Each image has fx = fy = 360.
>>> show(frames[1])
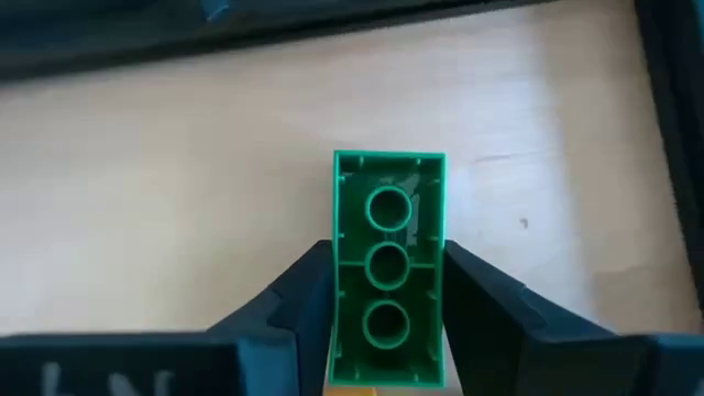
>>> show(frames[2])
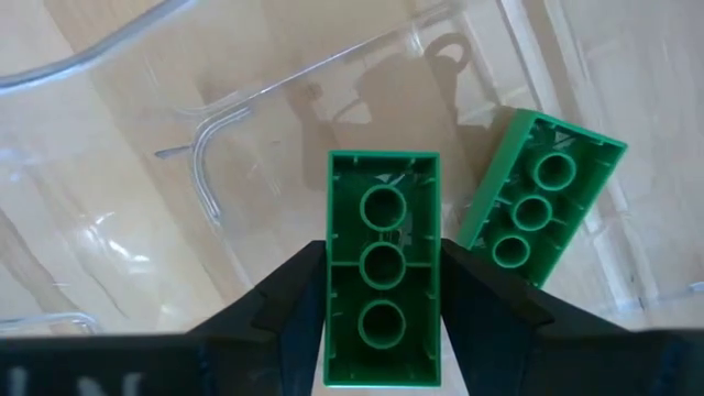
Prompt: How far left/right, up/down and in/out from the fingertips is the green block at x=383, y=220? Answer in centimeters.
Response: Left 0.1cm, up 1.4cm, back 0.6cm.

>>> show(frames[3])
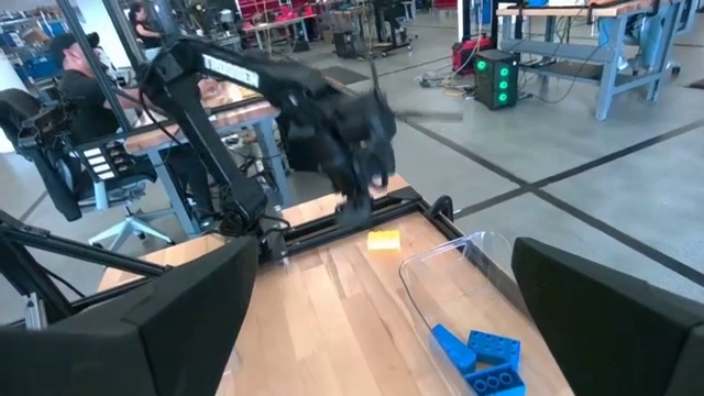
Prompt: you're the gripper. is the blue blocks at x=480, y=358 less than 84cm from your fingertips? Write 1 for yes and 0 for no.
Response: 1

